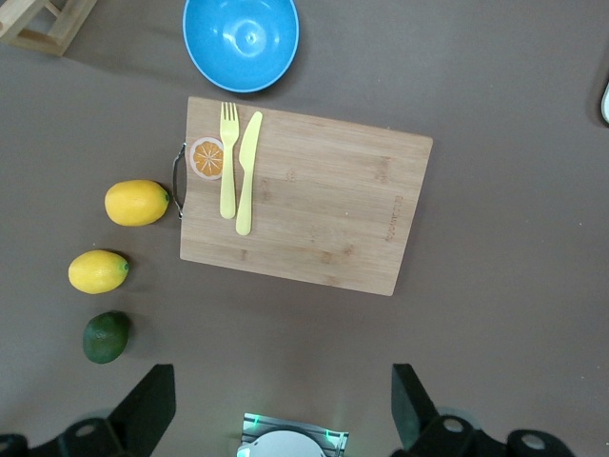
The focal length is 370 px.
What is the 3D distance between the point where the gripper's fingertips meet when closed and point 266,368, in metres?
0.495

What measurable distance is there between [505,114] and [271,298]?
0.423 metres

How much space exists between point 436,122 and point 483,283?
0.253m

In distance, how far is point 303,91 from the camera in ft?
1.599

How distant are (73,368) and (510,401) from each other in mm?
762

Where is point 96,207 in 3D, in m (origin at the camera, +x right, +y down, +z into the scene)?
(-0.317, -0.038, 0.550)

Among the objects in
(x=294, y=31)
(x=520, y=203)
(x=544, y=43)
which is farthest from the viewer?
(x=520, y=203)

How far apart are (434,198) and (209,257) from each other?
34.1 cm

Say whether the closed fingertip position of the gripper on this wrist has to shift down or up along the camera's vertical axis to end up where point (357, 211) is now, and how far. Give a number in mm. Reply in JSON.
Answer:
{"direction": "up", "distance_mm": 92}

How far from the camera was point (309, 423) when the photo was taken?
0.660 metres

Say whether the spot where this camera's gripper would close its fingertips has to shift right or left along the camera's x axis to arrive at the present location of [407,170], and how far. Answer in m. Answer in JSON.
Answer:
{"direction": "right", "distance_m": 0.146}

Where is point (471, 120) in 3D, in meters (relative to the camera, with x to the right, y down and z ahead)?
(0.218, -0.149, 0.487)

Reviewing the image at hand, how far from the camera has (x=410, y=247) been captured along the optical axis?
0.546 m

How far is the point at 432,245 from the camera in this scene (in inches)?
21.38

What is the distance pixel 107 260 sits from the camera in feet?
1.755

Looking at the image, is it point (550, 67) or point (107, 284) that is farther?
point (107, 284)

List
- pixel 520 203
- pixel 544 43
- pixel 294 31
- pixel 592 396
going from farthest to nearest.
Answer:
1. pixel 592 396
2. pixel 520 203
3. pixel 544 43
4. pixel 294 31

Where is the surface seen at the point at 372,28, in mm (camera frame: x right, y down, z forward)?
(81, -256, 459)

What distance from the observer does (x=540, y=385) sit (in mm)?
610

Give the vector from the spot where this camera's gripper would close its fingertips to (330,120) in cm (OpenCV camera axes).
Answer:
(4.1, -21.0, 32.1)

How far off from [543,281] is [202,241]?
518mm

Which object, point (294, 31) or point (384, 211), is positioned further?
point (384, 211)

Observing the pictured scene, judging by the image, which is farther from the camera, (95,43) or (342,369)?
(342,369)

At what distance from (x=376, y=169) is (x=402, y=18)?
0.188 meters

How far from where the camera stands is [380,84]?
18.87 inches

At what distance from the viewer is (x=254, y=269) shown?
561 mm

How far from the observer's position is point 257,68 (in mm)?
465
